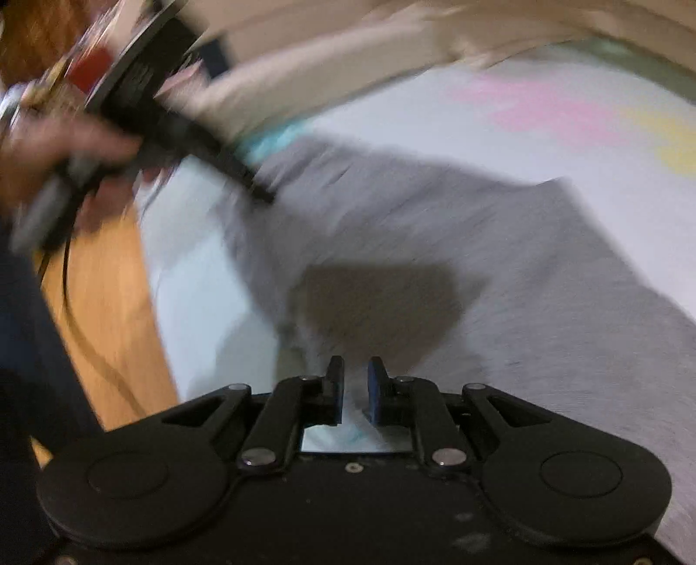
What distance is the spot at pixel (622, 275) from the camera at? Round it. Use a full sentence. -> The distance between the lens and the spot at pixel (622, 275) is 20 centimetres.
What distance is the spot at pixel (165, 479) from the camera at? Round it. Use a full sentence. -> The distance between the lens and the spot at pixel (165, 479) is 5 centimetres.
What distance is the spot at pixel (543, 384) from the camera at? Round it. Use a full sentence. -> The distance between the lens and the spot at pixel (543, 384) is 17 centimetres.
What distance is the spot at pixel (610, 181) from the camera at? Round it. Use a full sentence. -> The distance between the lens and the spot at pixel (610, 181) is 27 centimetres.
What distance is the spot at pixel (367, 528) from the camera at? Round it. Use a full sentence. -> The distance between the lens and the spot at pixel (367, 528) is 4 centimetres.
What distance is the spot at pixel (291, 442) from the camera at? Round it. Use a full sentence. -> The distance between the lens and the spot at pixel (291, 442) is 6 centimetres.
What is the distance between the spot at pixel (622, 275) and the spot at pixel (543, 384), measured point to point? Round it. Use a full sentence. -> A string stretched from the spot at pixel (622, 275) to the spot at pixel (543, 384) would measure 13 centimetres.
the depth at the spot at pixel (590, 163)? Round it. Use a full sentence. -> Judging by eye, the spot at pixel (590, 163) is 30 centimetres from the camera.
